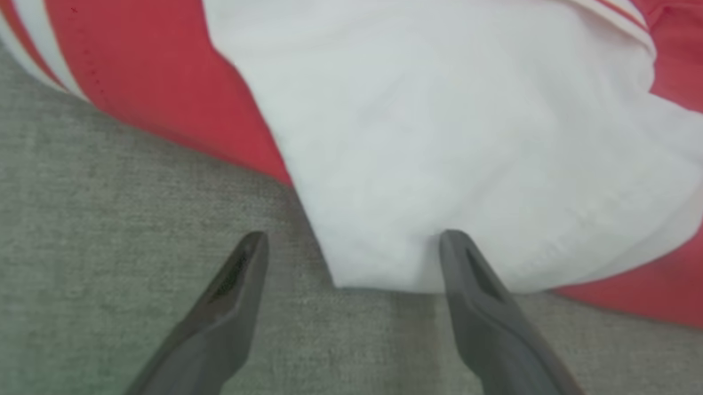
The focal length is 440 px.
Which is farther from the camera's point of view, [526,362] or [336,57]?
[336,57]

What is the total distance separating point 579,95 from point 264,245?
10.1cm

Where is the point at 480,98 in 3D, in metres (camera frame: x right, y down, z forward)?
(0.034, -0.026, 0.117)

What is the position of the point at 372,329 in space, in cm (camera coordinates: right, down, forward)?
(0.6, 3.4, 10.8)

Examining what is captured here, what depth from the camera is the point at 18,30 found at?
0.296ft

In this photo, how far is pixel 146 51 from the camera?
9.2 cm

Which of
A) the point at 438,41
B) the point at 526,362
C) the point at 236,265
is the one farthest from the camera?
the point at 438,41

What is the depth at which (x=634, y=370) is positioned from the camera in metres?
0.13

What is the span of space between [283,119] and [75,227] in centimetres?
5.4

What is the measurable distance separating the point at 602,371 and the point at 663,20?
14.3 cm

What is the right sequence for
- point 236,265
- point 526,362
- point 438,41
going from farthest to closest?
point 438,41 → point 236,265 → point 526,362

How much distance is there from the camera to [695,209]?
0.13m

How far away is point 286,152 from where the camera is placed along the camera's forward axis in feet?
0.32

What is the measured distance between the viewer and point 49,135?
0.342ft

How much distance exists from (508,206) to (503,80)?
3.6 centimetres

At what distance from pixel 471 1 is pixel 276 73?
65mm

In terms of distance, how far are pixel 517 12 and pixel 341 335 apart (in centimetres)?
10.6

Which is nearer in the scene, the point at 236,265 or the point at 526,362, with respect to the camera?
the point at 526,362

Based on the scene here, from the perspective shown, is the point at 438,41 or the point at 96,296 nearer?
the point at 96,296

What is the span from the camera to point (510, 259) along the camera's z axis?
0.366ft

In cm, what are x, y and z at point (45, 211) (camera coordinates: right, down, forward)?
(-7.0, 0.3, 9.7)

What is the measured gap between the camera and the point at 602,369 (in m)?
0.12

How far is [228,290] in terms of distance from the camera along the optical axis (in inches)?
3.36
